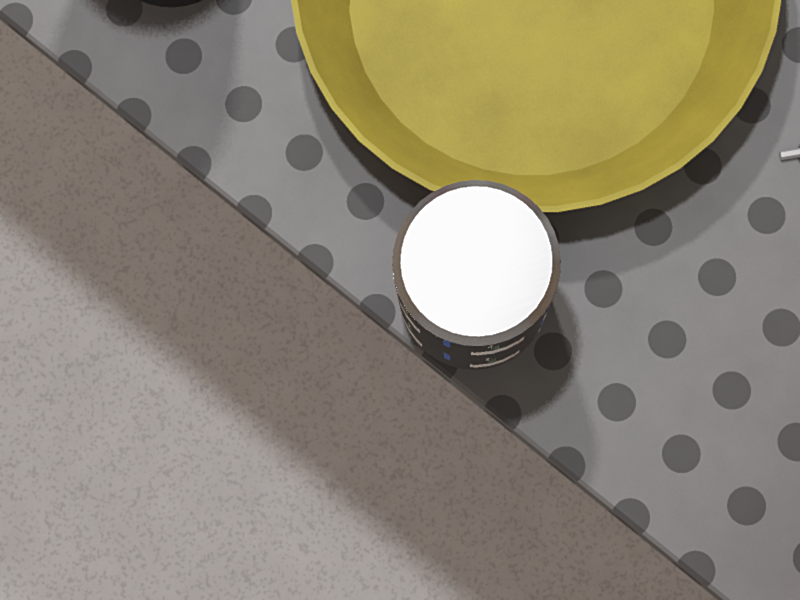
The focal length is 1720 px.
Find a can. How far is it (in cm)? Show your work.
Pixel: (475, 273)
Edge pixels: (395, 241), (549, 304)
Span in the image = √((549 − 395)² + (304 − 241)²) = 166 px
Actual span ≈ 7.3 cm
Depth = focal length × actual span ÷ span in the image = 1720 × 7.3 ÷ 166 = 75.6 cm
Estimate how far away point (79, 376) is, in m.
1.70
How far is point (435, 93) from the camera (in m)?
0.87
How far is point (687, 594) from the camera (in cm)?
165.1
